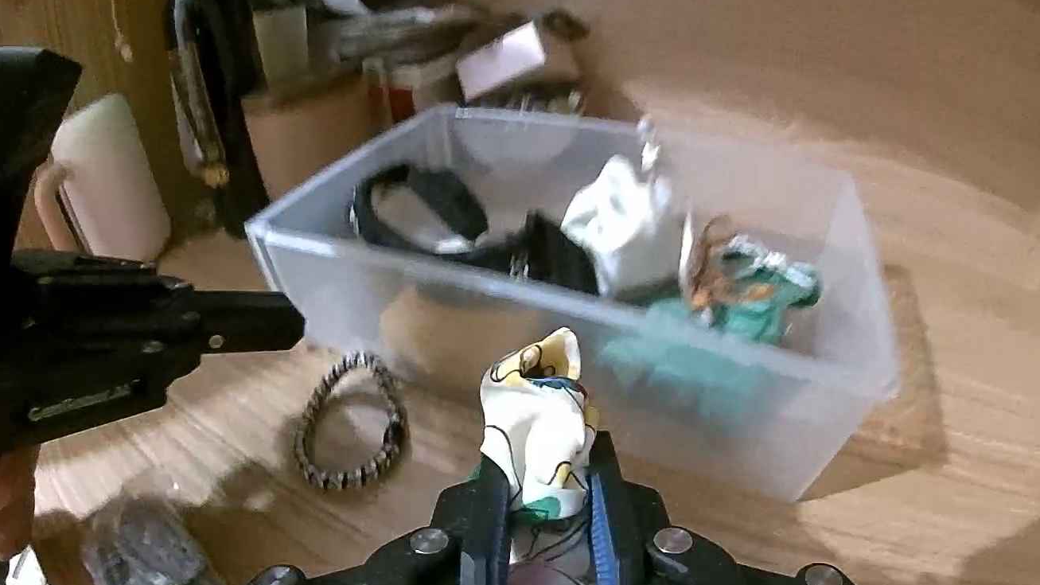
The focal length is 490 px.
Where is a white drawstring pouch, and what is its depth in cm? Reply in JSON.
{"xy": [625, 219], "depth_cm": 18.3}
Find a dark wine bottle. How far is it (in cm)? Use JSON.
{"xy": [209, 36], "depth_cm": 23.2}
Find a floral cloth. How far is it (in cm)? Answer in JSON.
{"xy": [541, 420], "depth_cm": 10.4}
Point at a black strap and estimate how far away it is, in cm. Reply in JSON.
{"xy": [537, 251], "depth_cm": 18.4}
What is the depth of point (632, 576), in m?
0.070
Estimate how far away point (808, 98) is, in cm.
30.1
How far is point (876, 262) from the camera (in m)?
0.154
